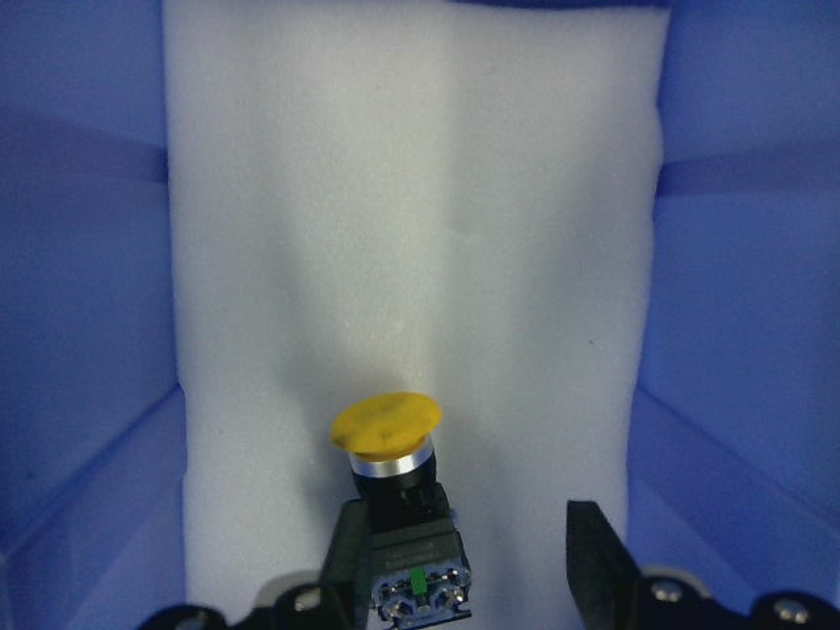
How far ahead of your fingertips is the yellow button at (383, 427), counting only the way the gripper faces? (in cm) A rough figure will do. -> Roughly 5 cm
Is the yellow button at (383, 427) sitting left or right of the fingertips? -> Left
